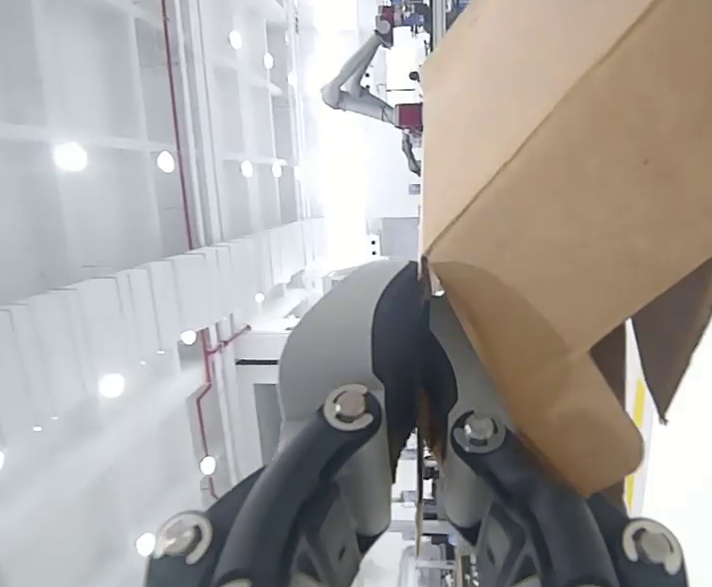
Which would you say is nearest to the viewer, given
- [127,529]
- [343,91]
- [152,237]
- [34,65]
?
[343,91]

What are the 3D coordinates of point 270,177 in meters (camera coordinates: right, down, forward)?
(-1.415, -1.933, 8.204)

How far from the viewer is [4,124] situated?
5023 mm

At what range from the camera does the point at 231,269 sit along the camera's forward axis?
6.78m

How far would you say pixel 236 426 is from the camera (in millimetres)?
7921

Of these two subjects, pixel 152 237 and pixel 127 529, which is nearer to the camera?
pixel 127 529

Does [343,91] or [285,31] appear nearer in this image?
[343,91]

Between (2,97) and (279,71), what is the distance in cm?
420.3

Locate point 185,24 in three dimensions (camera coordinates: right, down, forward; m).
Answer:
(-2.304, -3.645, 6.700)

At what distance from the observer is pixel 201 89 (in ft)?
22.58

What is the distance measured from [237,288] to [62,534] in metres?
3.47

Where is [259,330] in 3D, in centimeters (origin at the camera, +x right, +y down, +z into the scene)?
(-155.6, 61.1, 797.2)

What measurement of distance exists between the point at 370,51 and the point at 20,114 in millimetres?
4053

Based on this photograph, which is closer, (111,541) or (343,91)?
(343,91)

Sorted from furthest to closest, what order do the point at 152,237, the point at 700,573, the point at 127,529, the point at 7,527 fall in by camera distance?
the point at 152,237 > the point at 127,529 > the point at 7,527 > the point at 700,573

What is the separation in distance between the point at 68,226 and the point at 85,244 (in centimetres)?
28.0

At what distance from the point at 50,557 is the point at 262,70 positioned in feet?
23.79

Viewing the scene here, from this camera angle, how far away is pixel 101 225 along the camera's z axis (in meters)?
5.96

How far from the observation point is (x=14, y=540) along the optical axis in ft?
15.11

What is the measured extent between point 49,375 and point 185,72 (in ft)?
14.62

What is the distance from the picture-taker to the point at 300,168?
851.8 centimetres

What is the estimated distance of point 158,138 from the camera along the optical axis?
677.3 centimetres

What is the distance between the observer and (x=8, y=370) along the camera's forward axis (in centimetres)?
415.1
